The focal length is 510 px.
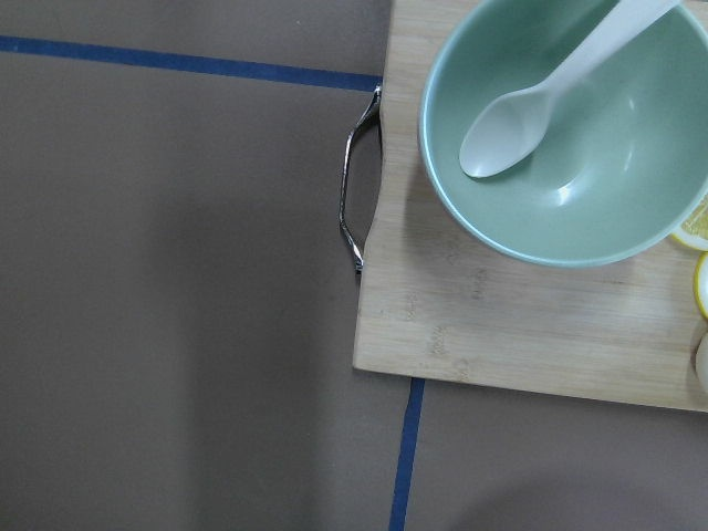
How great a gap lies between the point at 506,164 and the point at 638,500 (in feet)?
0.781

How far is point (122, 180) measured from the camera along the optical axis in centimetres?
33.7

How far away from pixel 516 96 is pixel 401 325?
14.6 centimetres

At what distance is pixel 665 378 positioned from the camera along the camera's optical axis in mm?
316

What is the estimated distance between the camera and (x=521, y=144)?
0.896ft

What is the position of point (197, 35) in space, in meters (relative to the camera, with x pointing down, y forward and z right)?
(-0.146, 0.326, -0.101)

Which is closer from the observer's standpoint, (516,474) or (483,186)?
(483,186)

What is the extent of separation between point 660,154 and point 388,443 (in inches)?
9.19

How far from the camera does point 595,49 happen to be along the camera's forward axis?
0.238m

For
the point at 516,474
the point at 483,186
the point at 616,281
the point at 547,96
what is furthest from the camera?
the point at 516,474

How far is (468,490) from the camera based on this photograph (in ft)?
1.108

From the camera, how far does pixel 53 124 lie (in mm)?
336

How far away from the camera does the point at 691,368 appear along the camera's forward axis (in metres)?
0.314

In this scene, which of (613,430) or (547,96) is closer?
(547,96)

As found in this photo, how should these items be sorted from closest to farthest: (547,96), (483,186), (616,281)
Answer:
(547,96), (483,186), (616,281)

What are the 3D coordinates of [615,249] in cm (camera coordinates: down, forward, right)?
(-0.7, 24.0, 12.2)

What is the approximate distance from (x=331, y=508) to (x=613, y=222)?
0.252 meters

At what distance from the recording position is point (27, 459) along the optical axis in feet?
1.167

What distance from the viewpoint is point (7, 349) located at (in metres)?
0.351

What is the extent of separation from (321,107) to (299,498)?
0.850ft

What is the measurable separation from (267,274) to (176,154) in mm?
98

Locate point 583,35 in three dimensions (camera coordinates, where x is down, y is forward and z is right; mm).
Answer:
(-118, 265, 118)

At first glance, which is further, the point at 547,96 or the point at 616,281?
the point at 616,281
